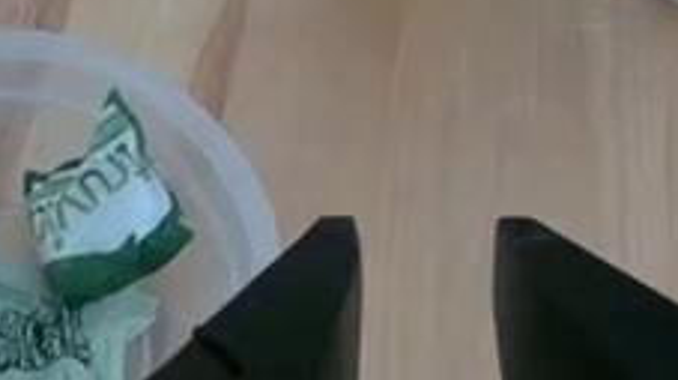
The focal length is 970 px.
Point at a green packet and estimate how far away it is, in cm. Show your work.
Position in the image: (106, 213)
Endpoints: (34, 231), (158, 171)
Apparent size = √((158 − 34)² + (231 − 171)²) = 138 px
True size ≈ 3.1 cm
Depth = focal length × true size / apparent size = 970 × 3.1 / 138 = 21.8 cm
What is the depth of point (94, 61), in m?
0.196
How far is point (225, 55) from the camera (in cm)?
27.4
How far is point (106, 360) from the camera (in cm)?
21.6
